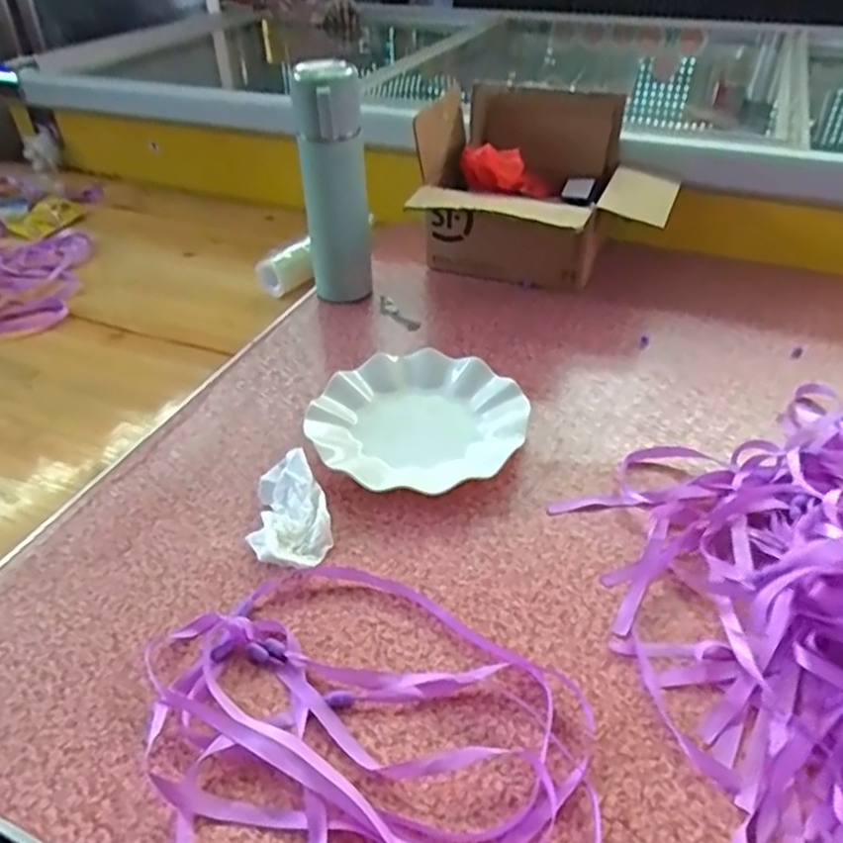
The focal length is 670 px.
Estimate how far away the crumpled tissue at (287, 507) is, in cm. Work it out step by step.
Endpoints: (295, 448), (295, 567)
Actual size ≈ 9.2 cm
Size in pixels = 567 - 448 = 119 px
Depth = focal length * actual size / size in pixels = 670 * 9.2 / 119 = 51.8 cm
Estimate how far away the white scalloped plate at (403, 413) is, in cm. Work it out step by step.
Endpoints: (304, 415), (526, 427)
Actual size ≈ 20.0 cm
Size in pixels = sqrt((526 - 304)^2 + (427 - 415)^2) = 222 px
Depth = focal length * actual size / size in pixels = 670 * 20.0 / 222 = 60.4 cm
